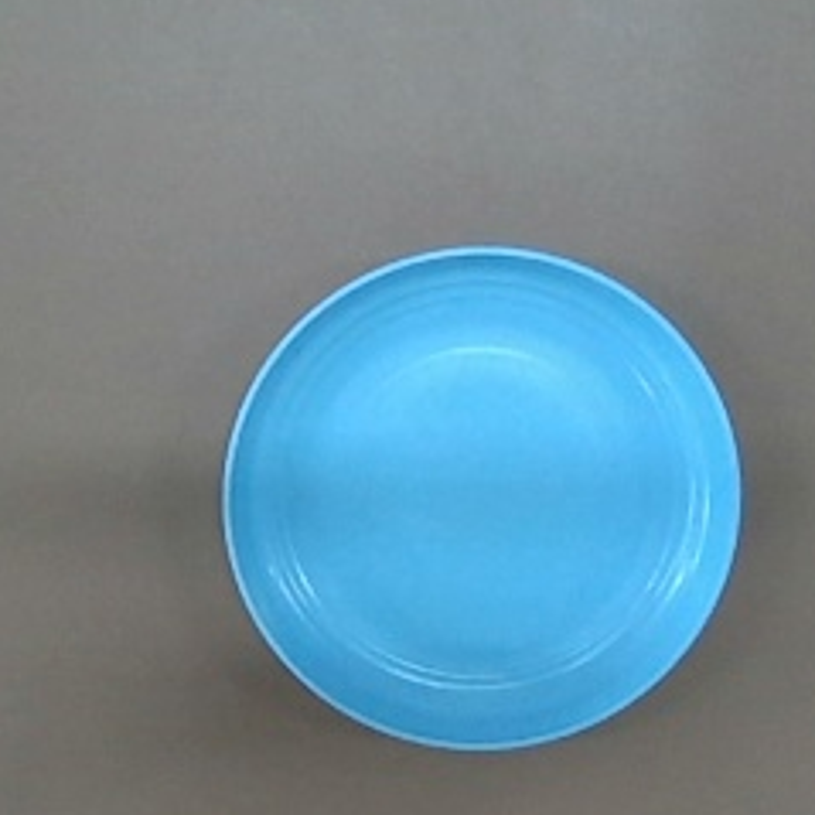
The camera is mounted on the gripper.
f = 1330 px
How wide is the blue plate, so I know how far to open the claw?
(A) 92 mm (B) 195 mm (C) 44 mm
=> (B)
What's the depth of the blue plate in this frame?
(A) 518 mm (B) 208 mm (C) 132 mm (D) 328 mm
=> (A)
